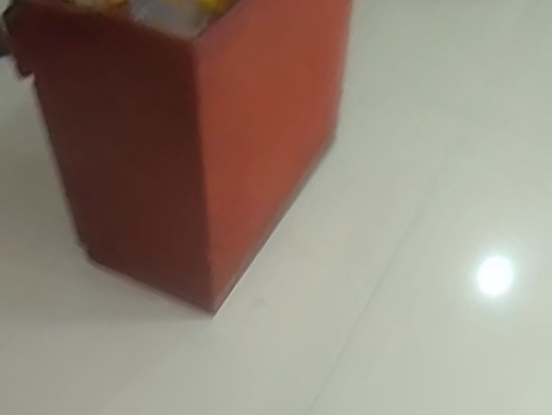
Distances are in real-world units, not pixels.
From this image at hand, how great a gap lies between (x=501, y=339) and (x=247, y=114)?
0.962m

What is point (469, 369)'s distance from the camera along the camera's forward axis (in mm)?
1745

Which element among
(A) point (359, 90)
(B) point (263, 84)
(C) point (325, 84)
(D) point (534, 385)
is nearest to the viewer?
(B) point (263, 84)

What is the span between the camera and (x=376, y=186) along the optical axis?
2218 millimetres

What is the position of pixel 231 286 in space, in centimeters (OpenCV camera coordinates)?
(-12.5, 22.6, 186.7)

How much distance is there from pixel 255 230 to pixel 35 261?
0.728m

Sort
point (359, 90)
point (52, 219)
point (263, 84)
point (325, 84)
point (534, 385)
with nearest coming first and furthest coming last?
point (263, 84), point (534, 385), point (325, 84), point (52, 219), point (359, 90)

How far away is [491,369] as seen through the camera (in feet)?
5.731

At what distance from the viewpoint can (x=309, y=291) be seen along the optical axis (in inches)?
74.86

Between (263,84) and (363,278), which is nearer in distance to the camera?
(263,84)

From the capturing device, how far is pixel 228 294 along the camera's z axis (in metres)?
1.846

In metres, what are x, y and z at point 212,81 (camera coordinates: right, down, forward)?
(-0.129, -0.255, 1.385)

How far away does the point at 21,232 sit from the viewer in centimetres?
217.6

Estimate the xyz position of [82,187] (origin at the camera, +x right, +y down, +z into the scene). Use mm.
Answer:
(-507, -47, 1763)

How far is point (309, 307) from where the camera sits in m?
1.854

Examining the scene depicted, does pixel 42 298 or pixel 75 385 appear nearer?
pixel 75 385

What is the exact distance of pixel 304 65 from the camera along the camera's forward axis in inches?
65.50

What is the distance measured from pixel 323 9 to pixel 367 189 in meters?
0.725

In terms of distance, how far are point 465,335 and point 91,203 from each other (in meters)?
1.095

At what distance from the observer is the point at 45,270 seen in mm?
2054

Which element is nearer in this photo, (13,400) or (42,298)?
(13,400)

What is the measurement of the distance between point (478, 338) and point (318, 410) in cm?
52.6

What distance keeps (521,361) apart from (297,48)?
1.029m
